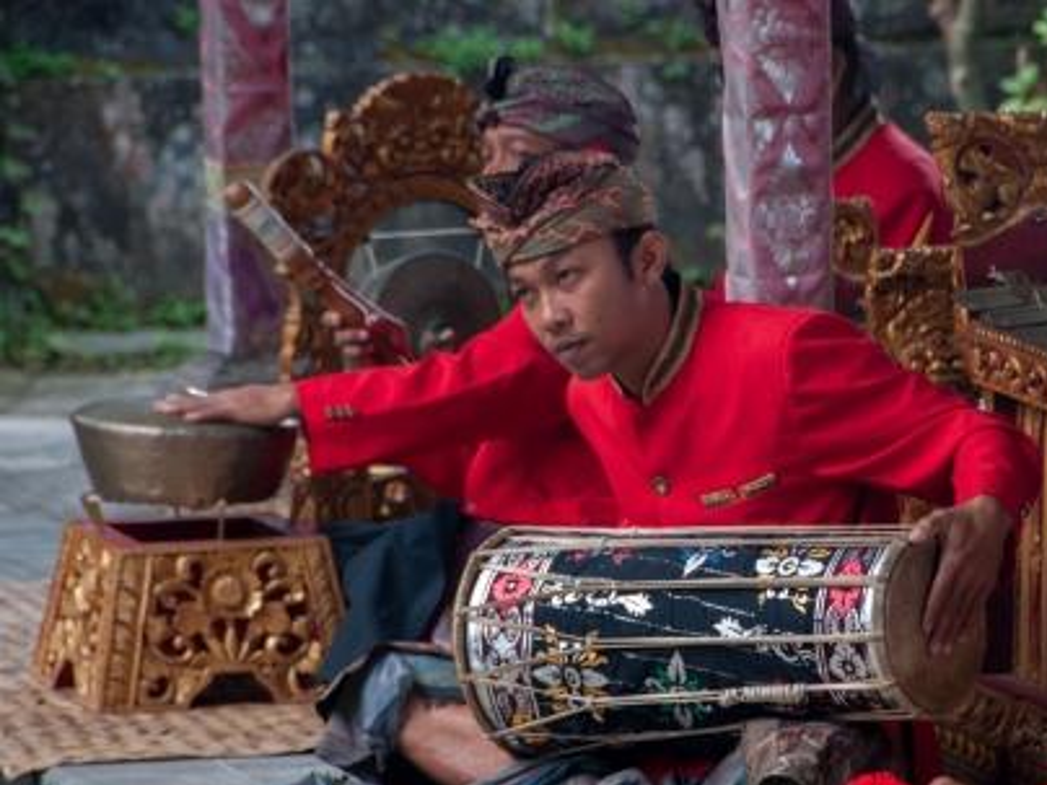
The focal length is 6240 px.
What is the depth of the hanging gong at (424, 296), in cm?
1473.3
